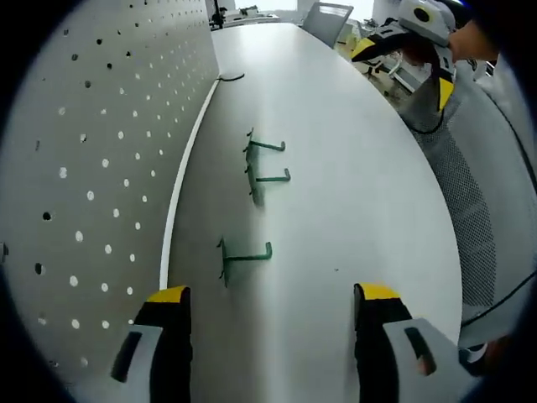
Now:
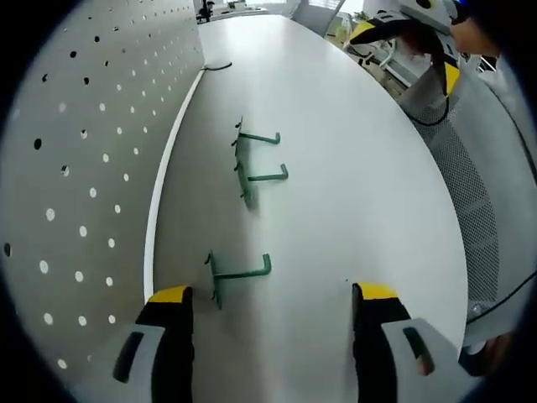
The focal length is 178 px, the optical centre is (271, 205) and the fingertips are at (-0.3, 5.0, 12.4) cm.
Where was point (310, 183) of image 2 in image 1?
[312, 185]
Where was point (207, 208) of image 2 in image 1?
[220, 203]
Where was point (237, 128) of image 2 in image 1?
[248, 136]
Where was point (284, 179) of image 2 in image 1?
[287, 181]
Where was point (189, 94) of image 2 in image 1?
[205, 104]
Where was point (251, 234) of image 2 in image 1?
[257, 227]
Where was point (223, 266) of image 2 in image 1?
[232, 249]
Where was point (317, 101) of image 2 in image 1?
[322, 112]
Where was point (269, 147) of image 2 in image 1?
[275, 153]
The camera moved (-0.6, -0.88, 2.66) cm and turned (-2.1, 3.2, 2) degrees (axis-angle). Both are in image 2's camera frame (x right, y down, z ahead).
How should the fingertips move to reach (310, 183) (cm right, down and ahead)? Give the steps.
In image 1: (312, 185)
Lens distortion: too large to triangulate
Depth: about 15.2 cm
Right of the camera: about 3.5 cm
Down from the camera: about -1.9 cm
From the fingertips = (right, down, depth) - fingertips = (3.5, -1.9, 15.2) - (-0.3, 5.0, 12.4) = (3.8, -6.9, 2.8) cm
Would closing now pinch that exact spot? no
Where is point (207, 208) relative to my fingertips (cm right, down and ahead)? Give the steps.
In image 1: (220, 203)
Lens distortion: small
With the camera's turn undone = (220, 203) rotated by (2.1, -3.2, -2) degrees = (209, 198)
Shift in y = 198 - 208 = -10 px
Pixels from centre = 198 - 205 = -7 px
Depth = (focal length * move down - pixels from centre * move ahead) / shift = (178 * (-0.88) - (-7) * 2.66) / (-10) = (-156.64 - (-18.62)) / (-10) = -138.02 / (-10) = 13.8 cm
Right of the camera: about -5.1 cm
Down from the camera: about 0.3 cm
From the fingertips = (right, down, depth) - fingertips = (-5.1, 0.3, 13.8) - (-0.3, 5.0, 12.4) = (-4.8, -4.7, 1.4) cm
Would closing now pinch that exact spot? no
